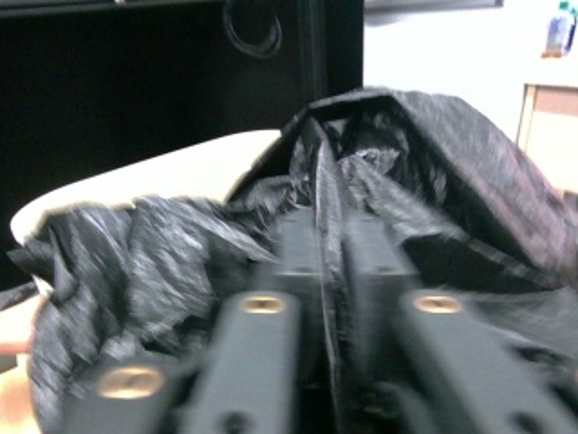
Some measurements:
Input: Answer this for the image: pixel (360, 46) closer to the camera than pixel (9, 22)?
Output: nope
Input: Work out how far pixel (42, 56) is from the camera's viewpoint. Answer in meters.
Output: approximately 1.10 meters
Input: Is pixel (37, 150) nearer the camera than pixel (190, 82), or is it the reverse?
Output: pixel (37, 150)
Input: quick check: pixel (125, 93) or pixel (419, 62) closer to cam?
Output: pixel (125, 93)
